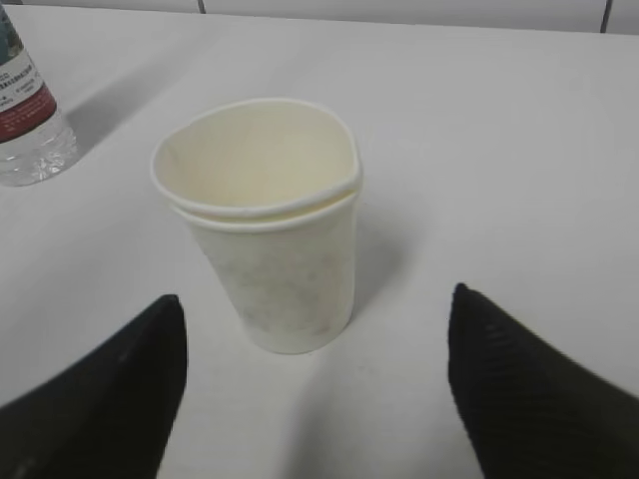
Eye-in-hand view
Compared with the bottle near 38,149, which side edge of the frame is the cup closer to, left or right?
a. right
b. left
a. right
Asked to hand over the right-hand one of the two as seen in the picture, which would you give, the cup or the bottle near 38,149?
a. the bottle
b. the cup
b. the cup
